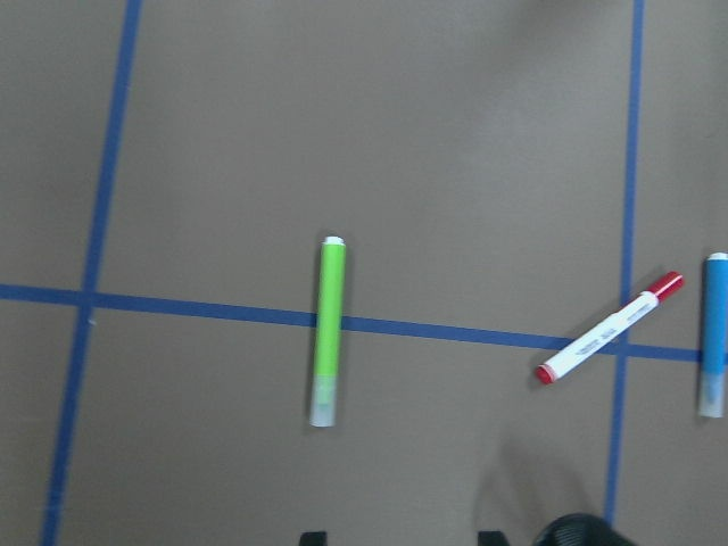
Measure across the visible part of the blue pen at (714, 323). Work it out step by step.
True size: about 13.7 cm
Edge pixels: (710, 417), (718, 253)
Apparent size = sqrt((718 - 710)^2 + (417 - 253)^2) = 164 px
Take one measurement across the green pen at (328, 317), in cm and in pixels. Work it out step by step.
True size: about 13.4 cm
Edge pixels: (321, 425), (334, 237)
Apparent size = sqrt((334 - 321)^2 + (425 - 237)^2) = 188 px
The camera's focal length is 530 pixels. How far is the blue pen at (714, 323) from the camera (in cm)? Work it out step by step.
Distance = focal length * true size / apparent size = 530 * 13.7 / 164 = 44.3 cm
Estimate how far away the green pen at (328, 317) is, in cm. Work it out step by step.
Distance = focal length * true size / apparent size = 530 * 13.4 / 188 = 37.8 cm
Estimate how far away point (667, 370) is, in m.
0.43
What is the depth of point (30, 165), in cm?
34.6
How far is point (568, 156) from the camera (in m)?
0.43
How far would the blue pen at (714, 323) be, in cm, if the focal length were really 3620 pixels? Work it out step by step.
Distance = focal length * true size / apparent size = 3620 * 13.7 / 164 = 302.4 cm
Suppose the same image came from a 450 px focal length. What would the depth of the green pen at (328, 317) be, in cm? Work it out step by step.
Distance = focal length * true size / apparent size = 450 * 13.4 / 188 = 32.1 cm
